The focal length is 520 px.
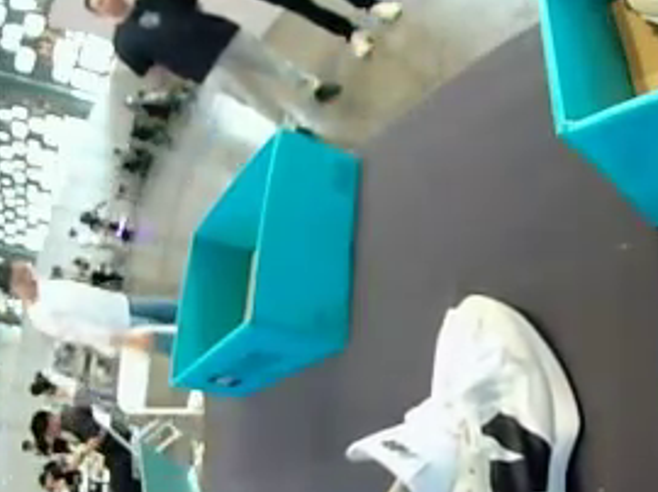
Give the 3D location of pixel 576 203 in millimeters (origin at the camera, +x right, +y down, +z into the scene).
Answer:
(211, -45, 415)

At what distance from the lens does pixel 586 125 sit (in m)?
0.262

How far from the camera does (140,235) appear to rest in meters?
6.924

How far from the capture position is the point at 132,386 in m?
2.427

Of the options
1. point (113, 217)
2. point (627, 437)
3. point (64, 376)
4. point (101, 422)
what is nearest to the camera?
point (627, 437)

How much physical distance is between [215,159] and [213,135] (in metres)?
0.570

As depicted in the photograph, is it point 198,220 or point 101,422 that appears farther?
point 198,220

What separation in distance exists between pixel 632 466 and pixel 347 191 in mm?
551

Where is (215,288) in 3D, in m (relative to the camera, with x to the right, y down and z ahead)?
(-0.219, 0.071, 0.976)

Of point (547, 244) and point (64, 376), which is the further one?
point (64, 376)

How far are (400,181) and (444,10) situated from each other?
2176mm

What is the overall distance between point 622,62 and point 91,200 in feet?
23.945

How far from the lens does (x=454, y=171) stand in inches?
22.80

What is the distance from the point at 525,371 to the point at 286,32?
5.167m

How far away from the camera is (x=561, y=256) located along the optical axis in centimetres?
40.9

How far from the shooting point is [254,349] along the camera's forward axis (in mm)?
663

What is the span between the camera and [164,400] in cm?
452.5

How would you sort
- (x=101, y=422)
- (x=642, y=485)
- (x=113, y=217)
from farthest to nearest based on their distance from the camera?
(x=113, y=217) > (x=101, y=422) > (x=642, y=485)

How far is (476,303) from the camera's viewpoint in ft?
1.344

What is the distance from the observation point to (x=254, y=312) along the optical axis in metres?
0.591

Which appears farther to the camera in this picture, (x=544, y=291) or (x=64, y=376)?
(x=64, y=376)

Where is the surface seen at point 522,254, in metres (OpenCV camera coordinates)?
(0.175, 0.004, 0.447)

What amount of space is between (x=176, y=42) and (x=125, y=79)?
4985mm
